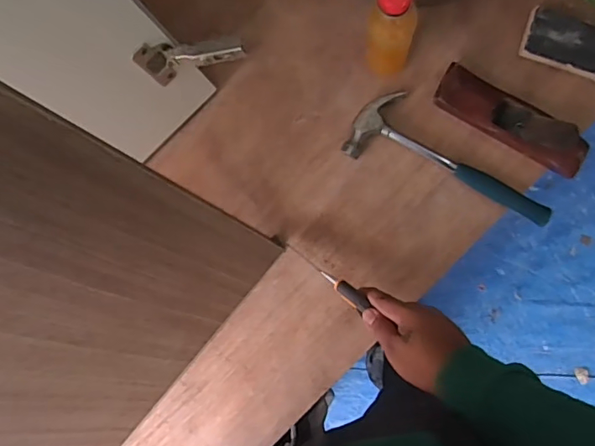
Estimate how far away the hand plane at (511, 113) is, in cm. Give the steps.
Edges: (439, 82), (584, 158)
Physical span ~ 19.4 cm
Apparent span = sqrt((584 - 439)**2 + (158 - 82)**2) = 164 px
Focal length ~ 500 px
Distance = focal length * physical span / apparent span = 500 * 19.4 / 164 = 59.1 cm
